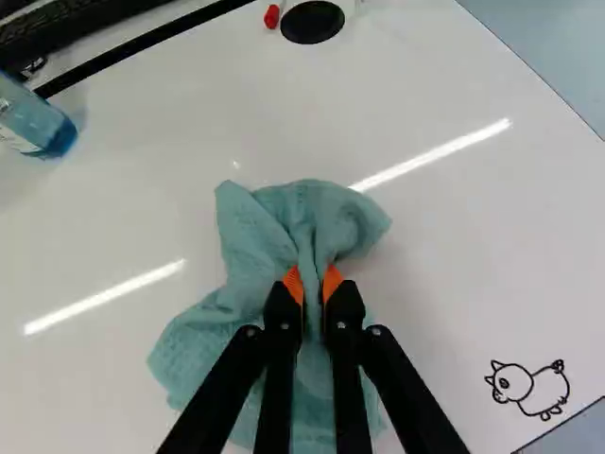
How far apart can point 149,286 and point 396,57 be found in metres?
0.39

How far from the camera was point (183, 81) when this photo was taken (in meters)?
0.30

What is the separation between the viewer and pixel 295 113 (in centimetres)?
26.8

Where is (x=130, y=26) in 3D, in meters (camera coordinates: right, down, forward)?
(-0.286, -0.331, 0.344)

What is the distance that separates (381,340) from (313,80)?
29.7cm

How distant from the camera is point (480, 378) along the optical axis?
0.18 m

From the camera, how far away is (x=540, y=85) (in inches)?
9.72

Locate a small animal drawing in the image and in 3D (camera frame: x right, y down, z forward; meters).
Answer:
[529,387], at (0.172, 0.120, 0.170)

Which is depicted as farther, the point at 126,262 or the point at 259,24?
the point at 259,24

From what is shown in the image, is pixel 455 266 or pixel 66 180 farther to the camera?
pixel 66 180

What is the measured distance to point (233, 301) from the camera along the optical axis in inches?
7.08

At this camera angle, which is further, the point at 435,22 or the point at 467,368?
the point at 435,22

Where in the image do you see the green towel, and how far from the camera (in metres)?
(194, 354), 0.175 metres

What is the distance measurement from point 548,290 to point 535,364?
6.3cm

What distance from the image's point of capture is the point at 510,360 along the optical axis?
17.7 centimetres

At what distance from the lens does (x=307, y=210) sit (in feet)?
0.63

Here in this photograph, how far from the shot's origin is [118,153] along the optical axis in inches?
10.89

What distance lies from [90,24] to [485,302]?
2.150 ft

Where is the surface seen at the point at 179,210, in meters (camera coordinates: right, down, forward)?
(-0.143, -0.026, 0.245)
